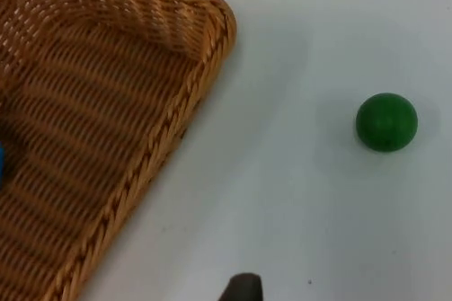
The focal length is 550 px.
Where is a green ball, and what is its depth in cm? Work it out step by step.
Location: (386, 121)
Opposite edges: (355, 122), (418, 122)
Apparent size = 418 − 355 = 63 px
Actual size ≈ 4.5 cm
Depth = focal length × actual size ÷ apparent size = 550 × 4.5 ÷ 63 = 39.3 cm
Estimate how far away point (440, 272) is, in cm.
37.6
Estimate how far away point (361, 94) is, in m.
0.430
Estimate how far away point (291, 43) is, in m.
0.449
